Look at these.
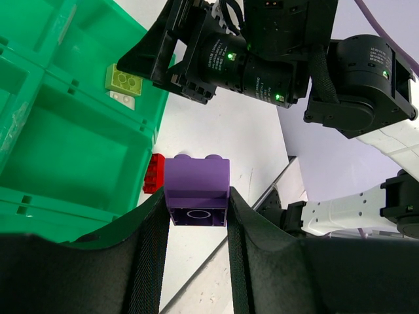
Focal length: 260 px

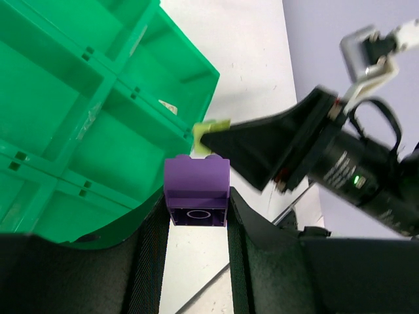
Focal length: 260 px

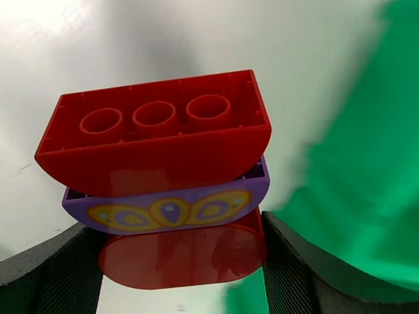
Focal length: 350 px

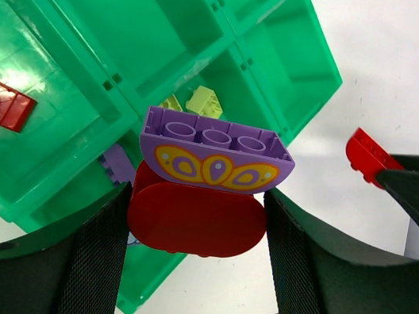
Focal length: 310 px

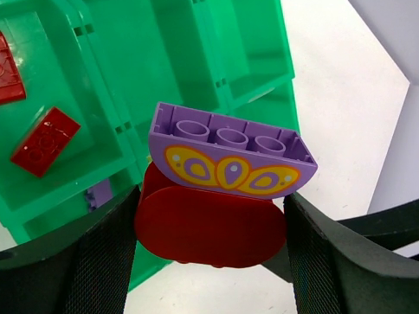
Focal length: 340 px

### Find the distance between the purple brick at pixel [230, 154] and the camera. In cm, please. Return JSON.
{"estimate_cm": 11.6}

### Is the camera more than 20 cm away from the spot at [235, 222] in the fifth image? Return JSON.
{"estimate": false}

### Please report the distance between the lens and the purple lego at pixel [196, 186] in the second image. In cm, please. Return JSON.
{"estimate_cm": 12.0}

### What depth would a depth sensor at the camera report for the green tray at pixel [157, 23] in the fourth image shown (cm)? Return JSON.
{"estimate_cm": 32.9}

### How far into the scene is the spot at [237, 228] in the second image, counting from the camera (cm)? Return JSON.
{"estimate_cm": 9.0}

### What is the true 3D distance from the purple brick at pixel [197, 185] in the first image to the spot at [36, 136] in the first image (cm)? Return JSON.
{"estimate_cm": 26.4}

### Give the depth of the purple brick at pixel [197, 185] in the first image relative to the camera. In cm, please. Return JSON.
{"estimate_cm": 12.0}

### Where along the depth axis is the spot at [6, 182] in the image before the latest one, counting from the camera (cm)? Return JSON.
{"estimate_cm": 24.6}

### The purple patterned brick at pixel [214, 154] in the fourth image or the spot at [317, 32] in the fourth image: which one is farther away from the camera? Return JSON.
{"estimate": "spot at [317, 32] in the fourth image"}

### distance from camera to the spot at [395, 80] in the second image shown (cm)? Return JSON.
{"estimate_cm": 63.4}

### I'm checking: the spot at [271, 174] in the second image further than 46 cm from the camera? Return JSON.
{"estimate": false}

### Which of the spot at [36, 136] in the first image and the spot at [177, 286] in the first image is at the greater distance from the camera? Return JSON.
{"estimate": "spot at [177, 286] in the first image"}

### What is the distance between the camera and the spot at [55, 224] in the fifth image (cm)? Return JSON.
{"estimate_cm": 37.7}

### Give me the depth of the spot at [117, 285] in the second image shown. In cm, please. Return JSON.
{"estimate_cm": 6.3}

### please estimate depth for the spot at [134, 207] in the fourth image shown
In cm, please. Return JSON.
{"estimate_cm": 13.0}

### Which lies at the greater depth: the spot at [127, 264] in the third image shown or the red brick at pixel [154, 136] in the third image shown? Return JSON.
{"estimate": "spot at [127, 264] in the third image shown"}

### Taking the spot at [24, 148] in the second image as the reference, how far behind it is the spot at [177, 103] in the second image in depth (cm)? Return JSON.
{"estimate_cm": 16.1}

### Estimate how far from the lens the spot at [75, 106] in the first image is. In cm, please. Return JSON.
{"estimate_cm": 27.2}

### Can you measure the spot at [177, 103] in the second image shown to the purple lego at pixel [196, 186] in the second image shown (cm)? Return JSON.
{"estimate_cm": 33.8}

